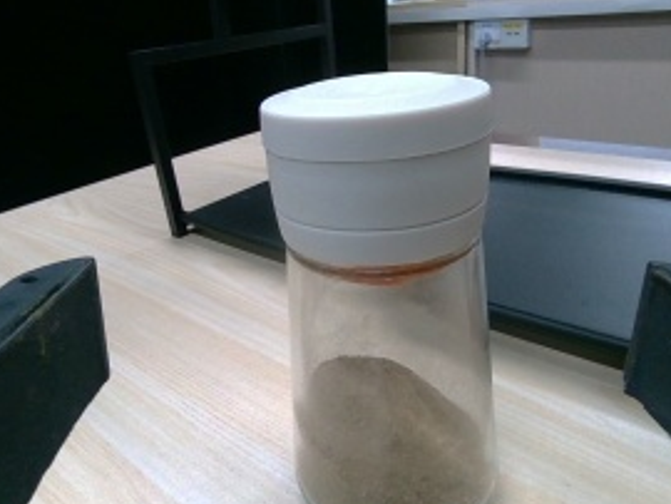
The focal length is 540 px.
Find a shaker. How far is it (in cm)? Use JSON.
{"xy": [386, 301], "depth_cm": 13.7}
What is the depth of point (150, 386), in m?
0.27
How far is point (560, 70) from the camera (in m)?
1.53
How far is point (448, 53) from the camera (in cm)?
171.7
